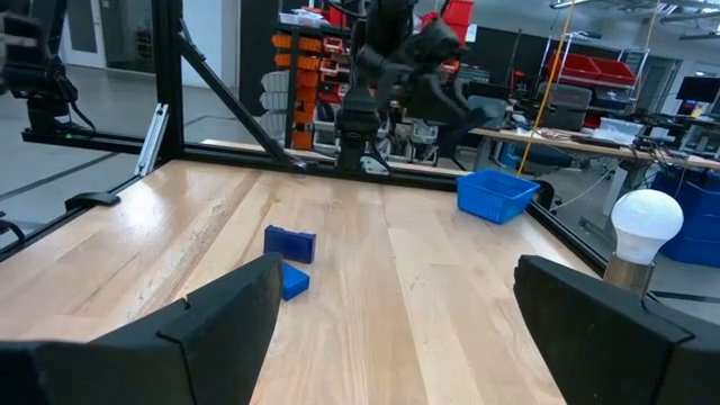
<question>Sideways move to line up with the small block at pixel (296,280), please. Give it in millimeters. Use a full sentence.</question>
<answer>The left/right displacement of the small block at pixel (296,280) relative to the tool tip is 80 millimeters to the left.</answer>
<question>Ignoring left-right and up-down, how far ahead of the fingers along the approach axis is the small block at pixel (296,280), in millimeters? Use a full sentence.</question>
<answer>Counting only the direction the gripper points, the small block at pixel (296,280) is ahead of the jaw tips by 235 millimeters.</answer>
